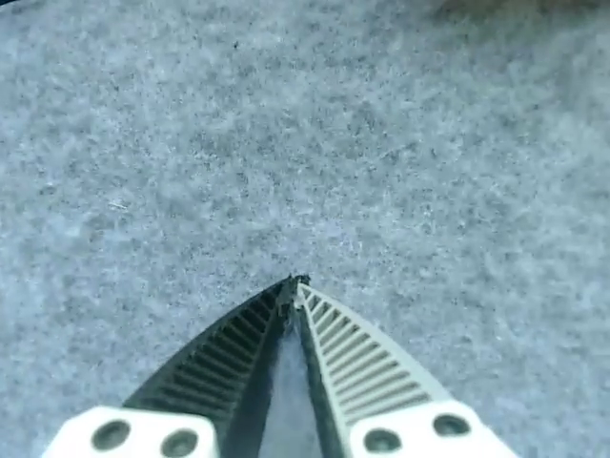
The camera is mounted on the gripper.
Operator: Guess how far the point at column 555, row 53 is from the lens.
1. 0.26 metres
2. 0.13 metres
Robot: 2
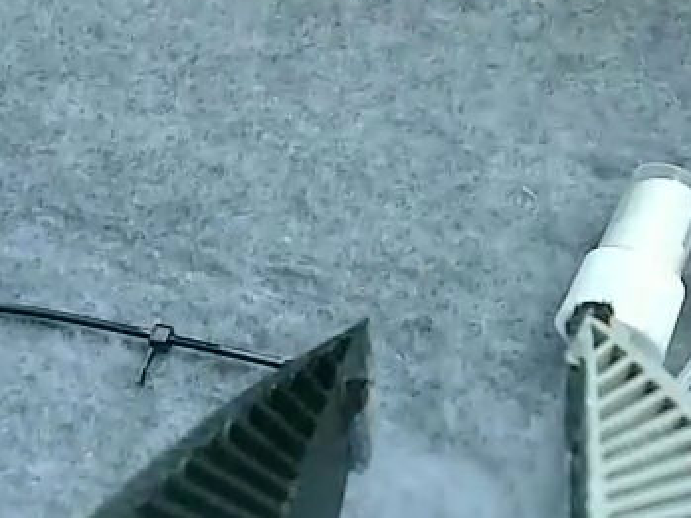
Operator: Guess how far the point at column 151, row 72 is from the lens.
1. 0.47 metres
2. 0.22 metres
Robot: 2
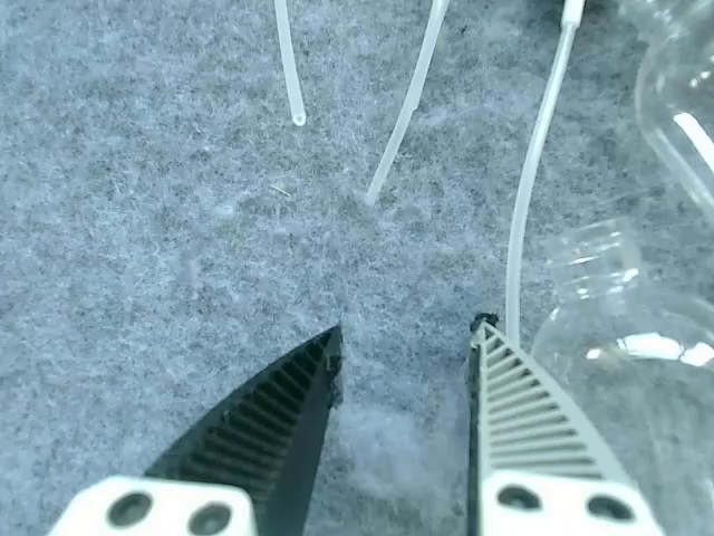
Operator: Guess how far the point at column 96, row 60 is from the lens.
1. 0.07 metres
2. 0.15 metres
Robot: 2
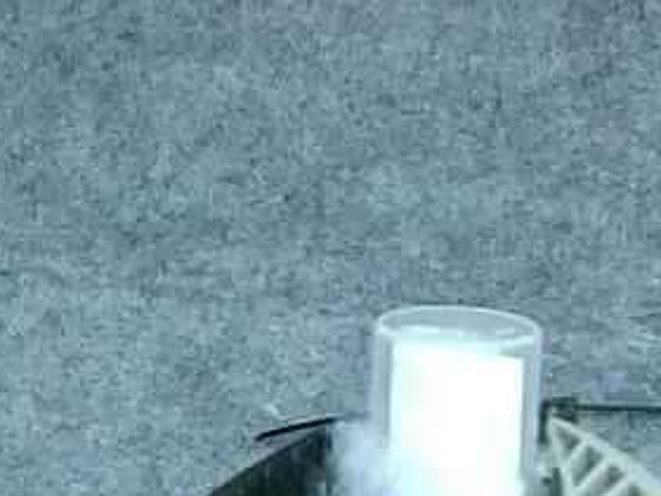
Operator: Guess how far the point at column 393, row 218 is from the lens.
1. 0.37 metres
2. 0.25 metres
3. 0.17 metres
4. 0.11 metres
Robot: 2
